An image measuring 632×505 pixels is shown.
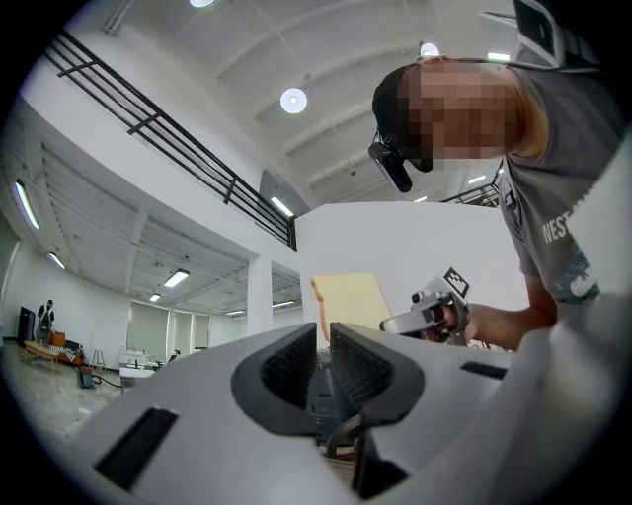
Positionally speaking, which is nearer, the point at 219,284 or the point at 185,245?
the point at 185,245

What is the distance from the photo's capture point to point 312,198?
18.252 ft

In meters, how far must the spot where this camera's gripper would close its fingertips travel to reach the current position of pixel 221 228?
1.829

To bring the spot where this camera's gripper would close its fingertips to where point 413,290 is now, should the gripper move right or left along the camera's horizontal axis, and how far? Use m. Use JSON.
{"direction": "right", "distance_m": 1.370}

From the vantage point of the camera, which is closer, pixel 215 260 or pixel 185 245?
pixel 185 245

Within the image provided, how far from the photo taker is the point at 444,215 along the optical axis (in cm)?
204.6

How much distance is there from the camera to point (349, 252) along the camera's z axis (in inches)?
101.55

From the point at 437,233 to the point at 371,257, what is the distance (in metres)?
1.173

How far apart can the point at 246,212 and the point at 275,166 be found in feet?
6.453

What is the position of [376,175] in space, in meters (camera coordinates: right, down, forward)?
(2.419, -3.205, 5.520)

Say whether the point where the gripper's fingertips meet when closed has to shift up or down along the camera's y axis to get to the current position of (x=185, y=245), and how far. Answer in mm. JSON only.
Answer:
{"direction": "up", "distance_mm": 173}

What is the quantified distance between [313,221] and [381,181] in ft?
14.897

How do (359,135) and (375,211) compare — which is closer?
(375,211)

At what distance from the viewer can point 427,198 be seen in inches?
264.11

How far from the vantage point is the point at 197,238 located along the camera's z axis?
1.818m

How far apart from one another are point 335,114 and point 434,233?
4.305 metres

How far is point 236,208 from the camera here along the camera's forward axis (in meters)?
2.145

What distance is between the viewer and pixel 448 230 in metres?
1.950

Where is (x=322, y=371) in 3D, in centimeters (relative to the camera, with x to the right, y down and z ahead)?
(4.4, 111.8, 119.2)

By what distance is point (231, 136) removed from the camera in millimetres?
2510

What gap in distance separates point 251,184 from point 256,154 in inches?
39.80

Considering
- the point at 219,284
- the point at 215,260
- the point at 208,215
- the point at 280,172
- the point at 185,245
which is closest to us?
the point at 208,215

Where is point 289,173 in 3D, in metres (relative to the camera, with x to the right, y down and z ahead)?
(-0.862, -2.471, 4.267)

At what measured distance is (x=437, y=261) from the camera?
1.894 meters

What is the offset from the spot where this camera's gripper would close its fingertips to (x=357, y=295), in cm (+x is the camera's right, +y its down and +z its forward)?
(5.4, 1.2, 11.1)

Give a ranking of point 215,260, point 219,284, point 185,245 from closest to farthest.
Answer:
point 185,245 < point 215,260 < point 219,284

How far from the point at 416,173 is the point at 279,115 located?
19.086ft
